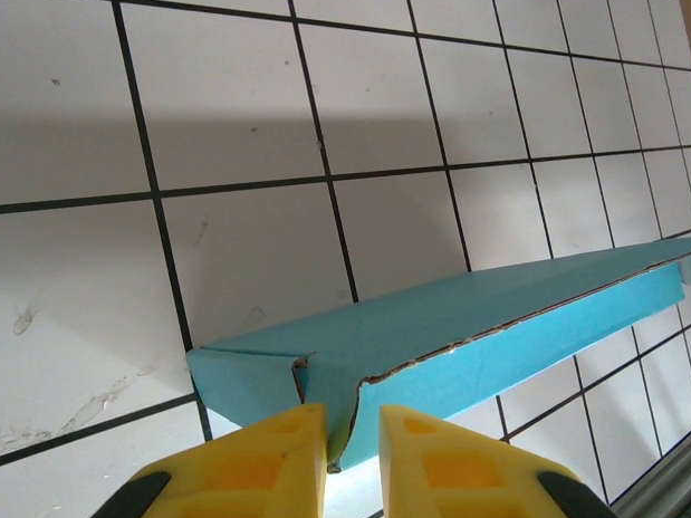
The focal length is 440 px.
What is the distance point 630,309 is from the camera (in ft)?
0.538

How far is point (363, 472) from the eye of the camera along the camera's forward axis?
0.835 ft

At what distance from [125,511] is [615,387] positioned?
17.45 inches

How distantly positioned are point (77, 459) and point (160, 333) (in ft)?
0.201

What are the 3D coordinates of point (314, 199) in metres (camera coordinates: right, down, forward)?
(-0.018, -0.035, 0.261)

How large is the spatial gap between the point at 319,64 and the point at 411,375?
0.230 m

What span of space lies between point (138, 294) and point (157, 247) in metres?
0.024

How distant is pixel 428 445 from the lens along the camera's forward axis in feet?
0.232

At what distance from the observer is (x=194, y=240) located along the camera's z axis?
0.223m

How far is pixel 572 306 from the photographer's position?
0.141 m

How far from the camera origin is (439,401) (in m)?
0.109

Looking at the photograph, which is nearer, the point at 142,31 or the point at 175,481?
the point at 175,481

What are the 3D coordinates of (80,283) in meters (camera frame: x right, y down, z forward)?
(-0.118, 0.011, 0.195)

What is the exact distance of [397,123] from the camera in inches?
11.89

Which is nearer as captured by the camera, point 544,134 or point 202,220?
point 202,220

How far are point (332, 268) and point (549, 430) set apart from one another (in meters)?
0.226

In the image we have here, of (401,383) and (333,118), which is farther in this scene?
(333,118)

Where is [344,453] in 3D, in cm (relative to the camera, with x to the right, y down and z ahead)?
(0.0, 4.1, 9.2)

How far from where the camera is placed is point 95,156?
204 mm

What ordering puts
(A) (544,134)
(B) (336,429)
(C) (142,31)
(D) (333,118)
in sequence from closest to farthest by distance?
(B) (336,429) → (C) (142,31) → (D) (333,118) → (A) (544,134)

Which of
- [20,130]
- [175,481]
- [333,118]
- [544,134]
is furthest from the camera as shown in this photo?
[544,134]

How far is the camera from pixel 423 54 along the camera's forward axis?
0.324 m

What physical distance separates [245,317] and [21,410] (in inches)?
3.96
